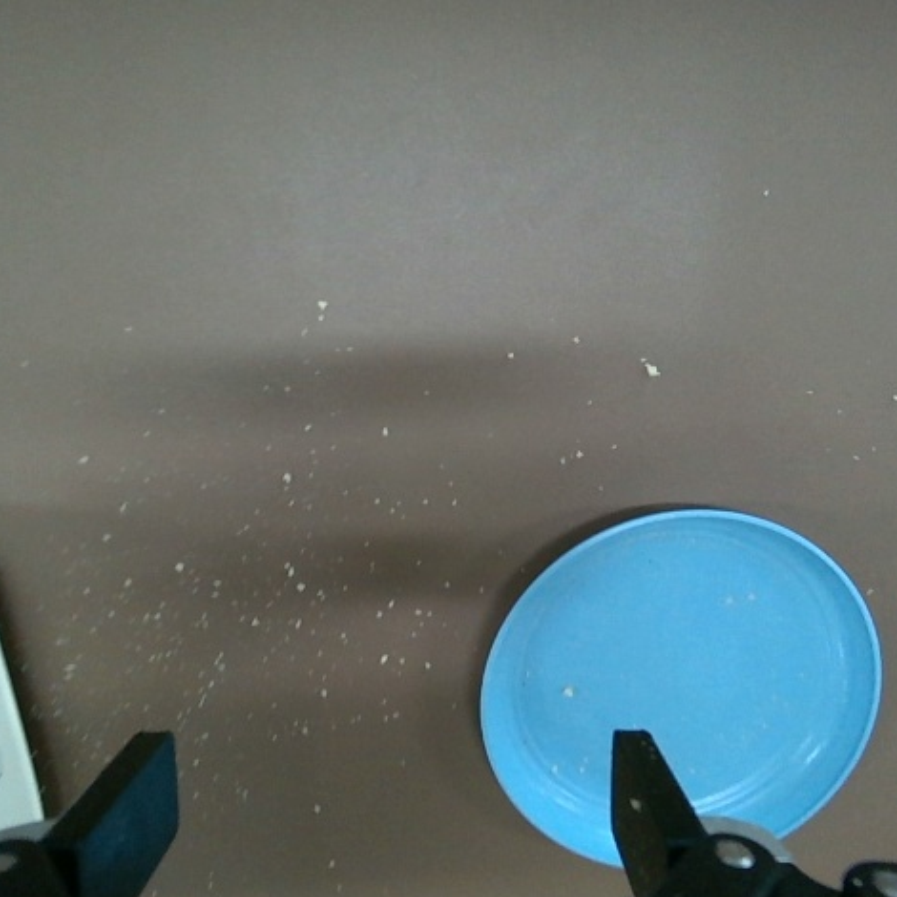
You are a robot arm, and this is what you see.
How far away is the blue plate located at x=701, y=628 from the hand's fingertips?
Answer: approx 25.2 cm
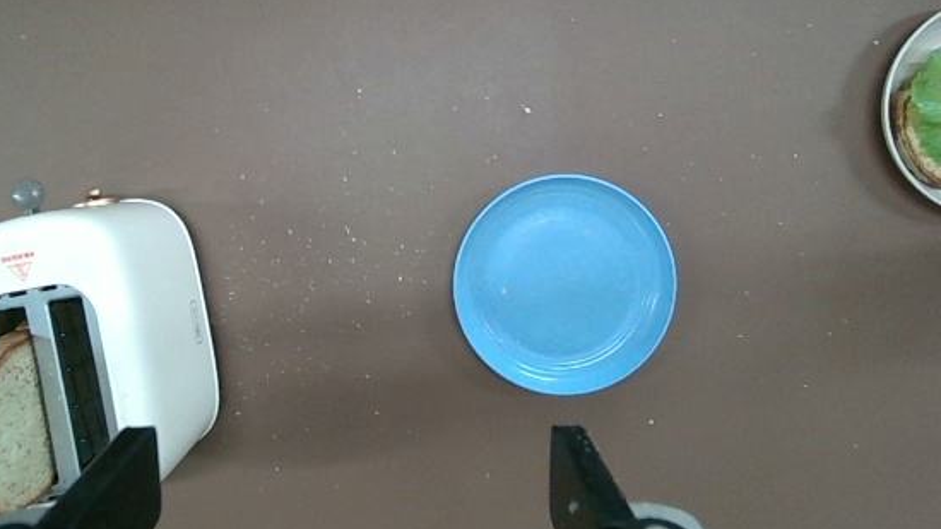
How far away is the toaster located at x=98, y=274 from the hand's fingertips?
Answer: approx 35.5 cm
